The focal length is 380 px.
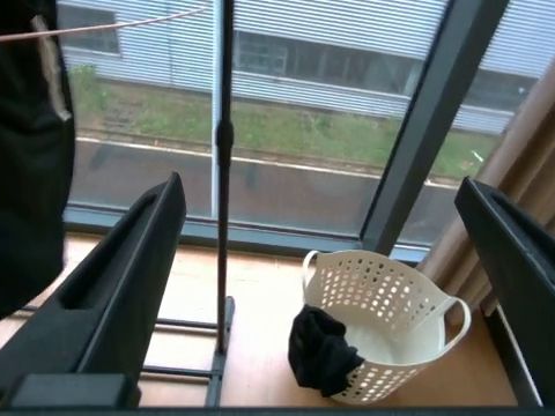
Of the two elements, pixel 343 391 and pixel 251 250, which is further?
pixel 251 250

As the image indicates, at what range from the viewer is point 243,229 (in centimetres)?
150.4

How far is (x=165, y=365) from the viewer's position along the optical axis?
43.31 inches

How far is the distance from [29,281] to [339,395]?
82.0 cm

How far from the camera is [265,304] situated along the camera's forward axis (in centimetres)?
128.6

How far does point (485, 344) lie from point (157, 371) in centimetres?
107.4

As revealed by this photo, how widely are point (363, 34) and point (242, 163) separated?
619 millimetres

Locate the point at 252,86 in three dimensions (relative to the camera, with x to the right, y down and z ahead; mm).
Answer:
(-79, -403, 1245)

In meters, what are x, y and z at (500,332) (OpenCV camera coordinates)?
(0.772, 0.431, 1.253)

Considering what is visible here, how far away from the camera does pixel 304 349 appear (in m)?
1.001

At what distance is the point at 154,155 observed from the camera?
1412 millimetres

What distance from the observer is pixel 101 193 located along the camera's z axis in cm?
152.3

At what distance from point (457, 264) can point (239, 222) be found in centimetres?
82.1

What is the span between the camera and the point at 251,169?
4.784ft

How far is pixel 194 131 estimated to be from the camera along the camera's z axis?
4.425 feet

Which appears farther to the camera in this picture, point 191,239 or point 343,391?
point 191,239

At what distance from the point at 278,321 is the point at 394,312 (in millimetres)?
379

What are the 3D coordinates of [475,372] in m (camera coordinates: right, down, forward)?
(0.648, 0.538, 1.183)

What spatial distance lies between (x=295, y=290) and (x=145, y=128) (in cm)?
77.8

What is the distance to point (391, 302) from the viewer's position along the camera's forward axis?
1.167 m
